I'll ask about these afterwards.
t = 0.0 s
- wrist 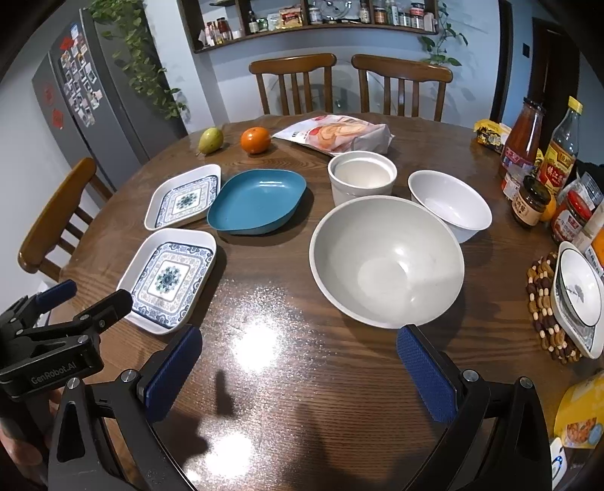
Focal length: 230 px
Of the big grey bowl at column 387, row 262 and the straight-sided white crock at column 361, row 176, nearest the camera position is the big grey bowl.
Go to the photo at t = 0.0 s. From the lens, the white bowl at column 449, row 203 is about 26.8 centimeters away.
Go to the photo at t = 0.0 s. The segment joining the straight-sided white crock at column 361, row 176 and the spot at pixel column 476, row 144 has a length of 39.8 centimeters.
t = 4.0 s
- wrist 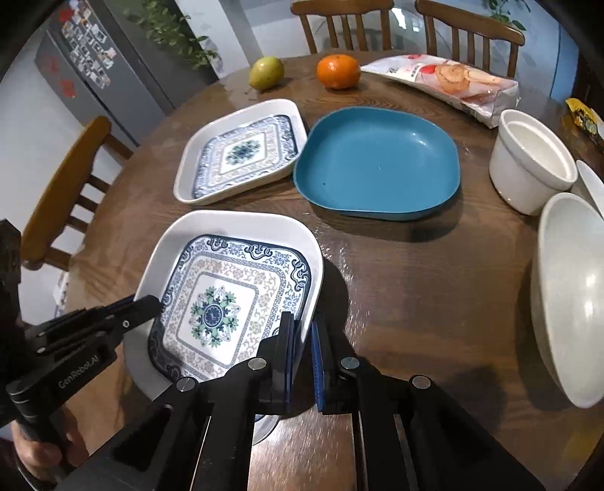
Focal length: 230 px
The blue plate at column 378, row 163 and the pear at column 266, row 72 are 25.6 centimeters apart.
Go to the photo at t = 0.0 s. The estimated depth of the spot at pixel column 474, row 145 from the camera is 38.9 centimeters.
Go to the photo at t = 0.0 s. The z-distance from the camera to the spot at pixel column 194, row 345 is 9.9 centimeters.
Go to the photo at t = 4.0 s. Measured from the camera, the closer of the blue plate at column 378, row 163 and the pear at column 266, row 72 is the blue plate.
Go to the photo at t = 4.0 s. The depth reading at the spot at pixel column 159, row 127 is 39.7 centimeters.
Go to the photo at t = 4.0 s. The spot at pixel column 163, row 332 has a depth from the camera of 15.7 centimeters.
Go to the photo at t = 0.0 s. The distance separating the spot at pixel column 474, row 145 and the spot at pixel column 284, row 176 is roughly 46.1 centimeters.
